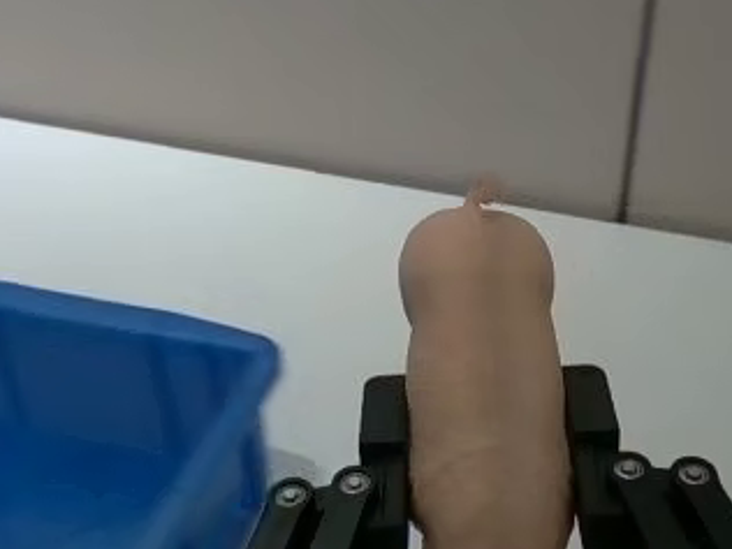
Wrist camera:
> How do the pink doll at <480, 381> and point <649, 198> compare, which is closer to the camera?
The pink doll at <480, 381> is closer to the camera.
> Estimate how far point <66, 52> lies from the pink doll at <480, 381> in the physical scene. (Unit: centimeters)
About 54.5 cm.
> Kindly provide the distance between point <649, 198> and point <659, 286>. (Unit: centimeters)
About 6.8 cm, straight-line.
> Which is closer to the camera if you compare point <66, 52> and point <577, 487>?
Point <577, 487> is closer.
